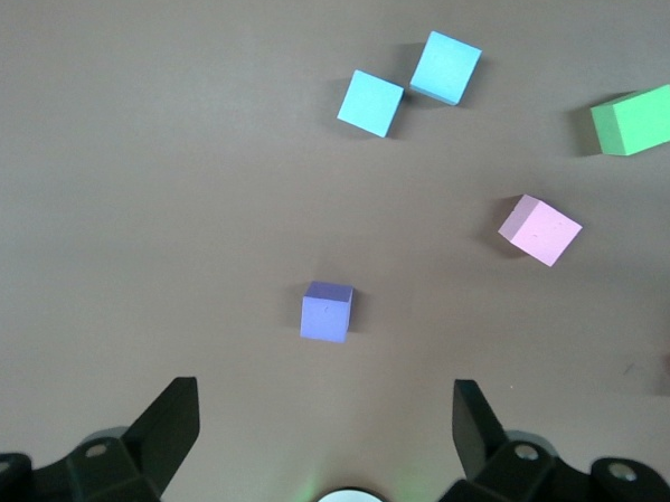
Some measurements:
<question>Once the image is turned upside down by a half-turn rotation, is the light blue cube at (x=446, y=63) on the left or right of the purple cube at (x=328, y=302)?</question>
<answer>Left</answer>
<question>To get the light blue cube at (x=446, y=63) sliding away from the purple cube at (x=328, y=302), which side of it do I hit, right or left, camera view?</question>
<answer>Left</answer>
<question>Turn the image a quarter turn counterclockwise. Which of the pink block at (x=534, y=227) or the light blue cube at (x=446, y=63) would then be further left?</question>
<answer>The light blue cube</answer>
